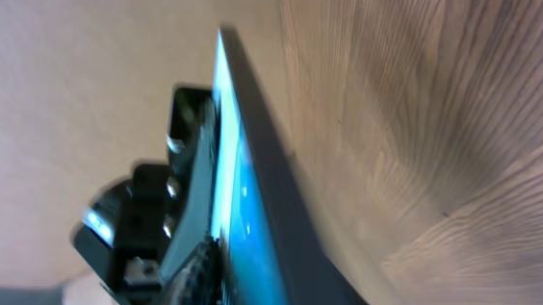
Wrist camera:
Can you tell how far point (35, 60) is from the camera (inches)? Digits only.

14

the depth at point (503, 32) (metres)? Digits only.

0.21

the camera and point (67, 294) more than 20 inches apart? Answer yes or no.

yes

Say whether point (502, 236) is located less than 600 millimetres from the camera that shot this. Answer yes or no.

yes

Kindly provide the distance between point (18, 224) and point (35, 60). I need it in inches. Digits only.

14

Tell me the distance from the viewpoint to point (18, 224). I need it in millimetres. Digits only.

560

